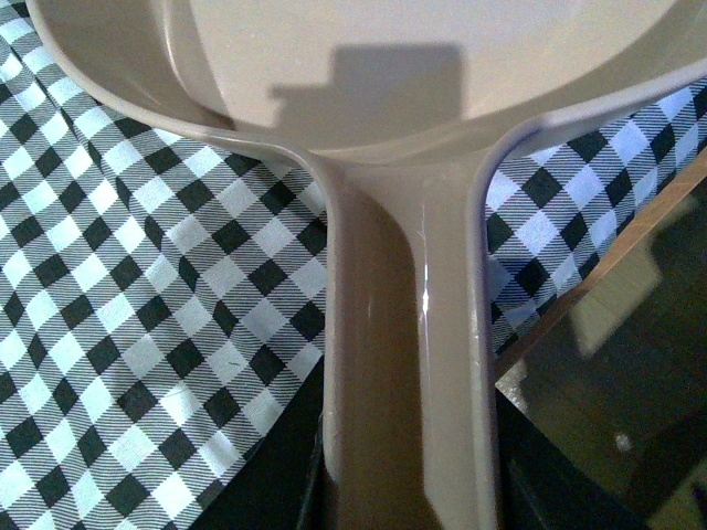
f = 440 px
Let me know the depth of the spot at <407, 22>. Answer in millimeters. From where the picture was taken, the spot at <407, 22> is about 165 mm away.
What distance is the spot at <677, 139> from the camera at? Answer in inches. The estimated depth of the spot at <677, 139> from the camera is 5.9 in.
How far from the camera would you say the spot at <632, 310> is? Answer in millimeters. Along the camera's viewing axis, the spot at <632, 310> is 604 mm out.
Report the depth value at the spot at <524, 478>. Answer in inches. The spot at <524, 478> has a depth from the camera of 2.7 in.
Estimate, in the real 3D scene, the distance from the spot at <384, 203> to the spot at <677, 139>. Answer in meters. Measured point to point, the spot at <384, 203> and the spot at <677, 139> are 0.122 m apart.
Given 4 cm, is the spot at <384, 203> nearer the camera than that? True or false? false
